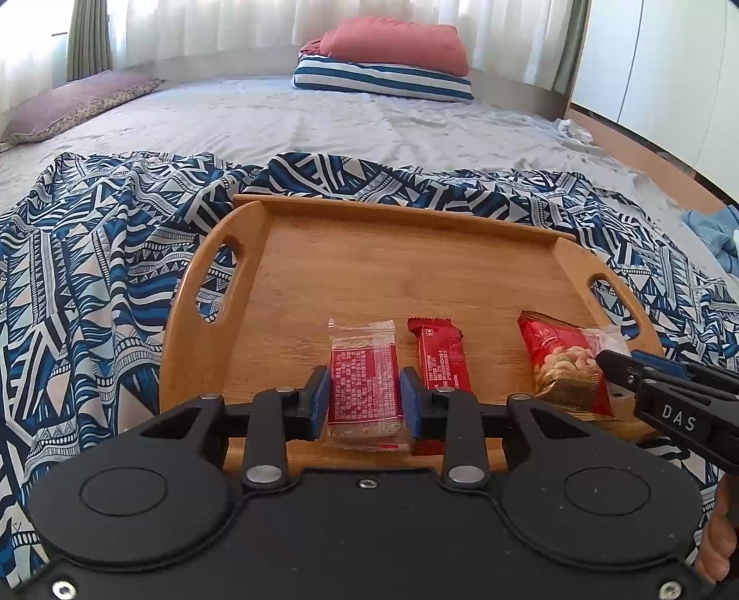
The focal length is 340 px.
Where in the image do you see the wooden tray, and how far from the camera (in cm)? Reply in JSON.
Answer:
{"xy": [350, 258], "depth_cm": 27.9}

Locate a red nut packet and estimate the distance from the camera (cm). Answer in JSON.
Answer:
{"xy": [560, 364], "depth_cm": 17.8}

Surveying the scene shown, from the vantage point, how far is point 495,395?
19.7 cm

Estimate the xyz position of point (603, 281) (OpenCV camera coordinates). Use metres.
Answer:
(0.244, -0.010, 0.297)

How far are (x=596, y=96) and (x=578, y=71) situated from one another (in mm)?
204

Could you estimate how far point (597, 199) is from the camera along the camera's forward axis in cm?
54.3

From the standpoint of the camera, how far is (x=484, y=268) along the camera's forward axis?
0.296 m

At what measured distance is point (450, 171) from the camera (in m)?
0.494

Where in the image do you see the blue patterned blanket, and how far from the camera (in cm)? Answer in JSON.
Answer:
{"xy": [93, 276], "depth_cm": 21.7}

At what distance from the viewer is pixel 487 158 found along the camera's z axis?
23.34 inches

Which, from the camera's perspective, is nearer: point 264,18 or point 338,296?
point 338,296

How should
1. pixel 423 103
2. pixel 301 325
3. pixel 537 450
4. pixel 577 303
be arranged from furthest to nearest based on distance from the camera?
1. pixel 423 103
2. pixel 577 303
3. pixel 301 325
4. pixel 537 450

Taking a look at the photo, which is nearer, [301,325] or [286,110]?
[301,325]

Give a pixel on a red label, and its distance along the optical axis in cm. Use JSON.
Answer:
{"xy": [364, 383], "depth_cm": 14.9}

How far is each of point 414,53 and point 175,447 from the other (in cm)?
127.7

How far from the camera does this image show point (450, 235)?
328 millimetres

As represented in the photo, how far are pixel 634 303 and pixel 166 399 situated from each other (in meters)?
0.354

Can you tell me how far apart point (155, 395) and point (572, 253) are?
382mm

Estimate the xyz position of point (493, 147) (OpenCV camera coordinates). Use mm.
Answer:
(269, -310, 662)

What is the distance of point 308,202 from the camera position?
31.0 cm

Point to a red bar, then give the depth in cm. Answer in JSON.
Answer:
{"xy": [440, 357], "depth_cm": 19.3}

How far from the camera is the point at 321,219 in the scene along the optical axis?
0.316 m
